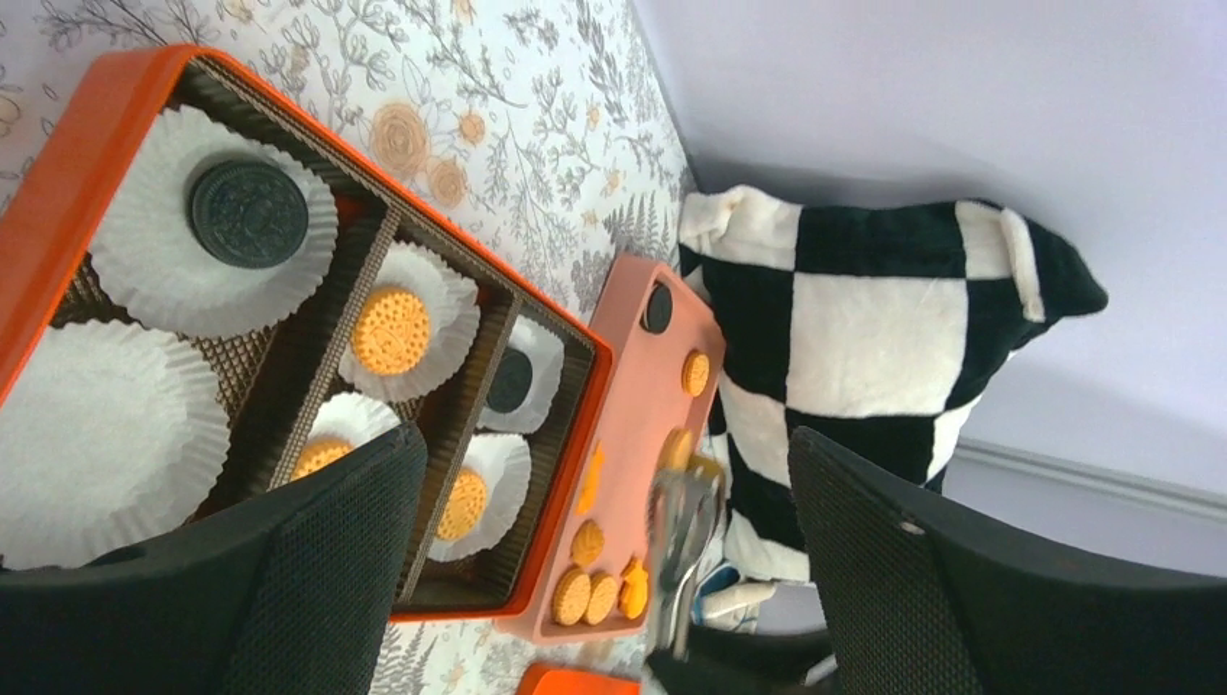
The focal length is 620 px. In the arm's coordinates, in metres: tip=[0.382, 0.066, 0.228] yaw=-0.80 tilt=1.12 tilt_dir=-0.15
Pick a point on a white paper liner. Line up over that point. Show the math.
White paper liner: pixel (190, 296)
Where the gripper would land: (170, 321)
Offset right in the picture ~ 0.010 m
Offset up in the picture ~ 0.009 m
Picture right, in the arm's axes = (cos(yaw), sin(yaw)) = (cos(-0.80), sin(-0.80)) = (0.697, -0.717)
Picture up, in the arm's axes = (-sin(yaw), cos(yaw)) = (0.717, 0.697)
Move = offset right * picture right + offset up * picture up = 0.010 * (0.697, -0.717) + 0.009 * (0.717, 0.697) = (0.013, -0.001) m
Target = tip + move = (0.382, 0.066) + (0.013, -0.001) = (0.395, 0.065) m
Length of the move = sqrt(0.013**2 + (-0.001)**2) = 0.013 m
Lined up before moving (within 0.02 m)? 0.013 < 0.02, so yes
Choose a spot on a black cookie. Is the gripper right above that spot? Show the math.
Black cookie: pixel (245, 199)
Where the gripper would land: (170, 321)
Offset right in the picture ~ 0.033 m
Offset up in the picture ~ 0.049 m
Picture right, in the arm's axes = (cos(yaw), sin(yaw)) = (cos(-0.80), sin(-0.80)) = (0.697, -0.717)
Picture up, in the arm's axes = (-sin(yaw), cos(yaw)) = (0.717, 0.697)
Move = offset right * picture right + offset up * picture up = 0.033 * (0.697, -0.717) + 0.049 * (0.717, 0.697) = (0.058, 0.010) m
Target = tip + move = (0.382, 0.066) + (0.058, 0.010) = (0.440, 0.076) m
Length of the move = sqrt(0.058**2 + 0.010**2) = 0.059 m
Lined up (within 0.02 m)? 0.059 >= 0.02, so no
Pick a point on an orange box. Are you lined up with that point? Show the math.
Orange box: pixel (138, 80)
Where the gripper would land: (170, 321)
Offset right in the picture ~ -0.010 m
Offset up in the picture ~ 0.088 m
Picture right, in the arm's axes = (cos(yaw), sin(yaw)) = (cos(-0.80), sin(-0.80)) = (0.697, -0.717)
Picture up, in the arm's axes = (-sin(yaw), cos(yaw)) = (0.717, 0.697)
Move = offset right * picture right + offset up * picture up = -0.010 * (0.697, -0.717) + 0.088 * (0.717, 0.697) = (0.056, 0.069) m
Target = tip + move = (0.382, 0.066) + (0.056, 0.069) = (0.438, 0.135) m
Length of the move = sqrt(0.056**2 + 0.069**2) = 0.089 m
Lined up (within 0.02 m)? 0.089 >= 0.02, so no
